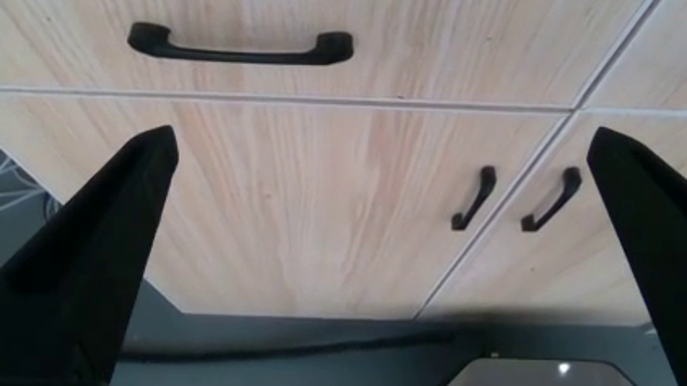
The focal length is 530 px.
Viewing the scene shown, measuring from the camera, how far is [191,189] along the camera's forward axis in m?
0.507

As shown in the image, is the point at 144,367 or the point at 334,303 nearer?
the point at 334,303

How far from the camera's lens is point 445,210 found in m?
0.538

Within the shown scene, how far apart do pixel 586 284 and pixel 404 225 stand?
35.0cm

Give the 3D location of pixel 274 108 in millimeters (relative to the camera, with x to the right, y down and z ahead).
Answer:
(-48, -59, 380)

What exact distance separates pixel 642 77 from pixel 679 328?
0.944ft

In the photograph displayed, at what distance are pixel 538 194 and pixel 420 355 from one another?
599 millimetres

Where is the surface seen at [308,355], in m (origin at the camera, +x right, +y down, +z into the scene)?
(-0.062, 0.294, 1.012)

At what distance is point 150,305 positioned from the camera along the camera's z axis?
103.8 centimetres

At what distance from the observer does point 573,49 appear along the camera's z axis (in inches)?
12.45

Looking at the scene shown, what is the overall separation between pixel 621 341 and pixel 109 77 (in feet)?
3.392

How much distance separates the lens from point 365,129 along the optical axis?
1.320ft

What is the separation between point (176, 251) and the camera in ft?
2.203

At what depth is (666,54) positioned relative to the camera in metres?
0.318

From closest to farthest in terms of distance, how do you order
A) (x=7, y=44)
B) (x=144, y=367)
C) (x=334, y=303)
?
(x=7, y=44) → (x=334, y=303) → (x=144, y=367)

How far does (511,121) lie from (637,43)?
0.326 ft

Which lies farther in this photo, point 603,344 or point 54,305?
point 603,344

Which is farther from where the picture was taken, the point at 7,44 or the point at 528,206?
the point at 528,206

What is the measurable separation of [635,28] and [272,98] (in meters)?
0.224

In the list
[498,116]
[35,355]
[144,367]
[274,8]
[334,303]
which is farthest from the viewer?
[144,367]

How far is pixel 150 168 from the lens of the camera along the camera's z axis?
0.379 feet

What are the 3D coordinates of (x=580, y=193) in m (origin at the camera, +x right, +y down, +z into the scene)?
(0.216, 0.000, 0.496)

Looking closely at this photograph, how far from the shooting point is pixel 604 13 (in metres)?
0.288
